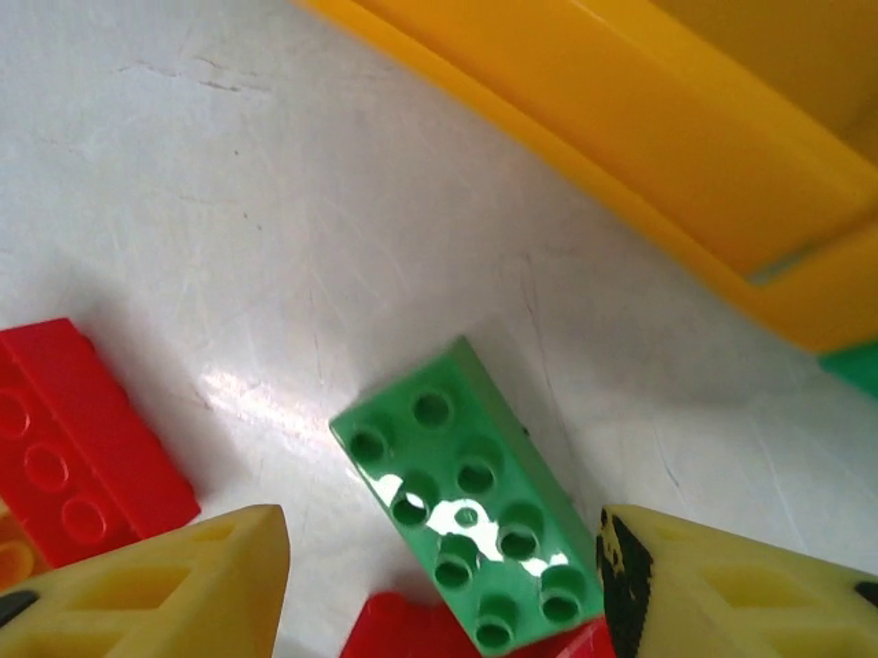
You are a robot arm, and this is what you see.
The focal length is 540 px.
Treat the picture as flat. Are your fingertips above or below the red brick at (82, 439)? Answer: The fingertips appear below the red brick at (82, 439) in the picture.
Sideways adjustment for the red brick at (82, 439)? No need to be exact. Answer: The arm's lateral step to align the jaws with the red brick at (82, 439) is 9 centimeters to the left.
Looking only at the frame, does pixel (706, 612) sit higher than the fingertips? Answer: No.
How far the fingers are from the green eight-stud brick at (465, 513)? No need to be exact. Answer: From the end effector fingertips to the green eight-stud brick at (465, 513) it is 2 centimeters.
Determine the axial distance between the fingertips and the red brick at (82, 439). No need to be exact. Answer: The forward distance from the fingertips along the approach axis to the red brick at (82, 439) is 4 centimeters.
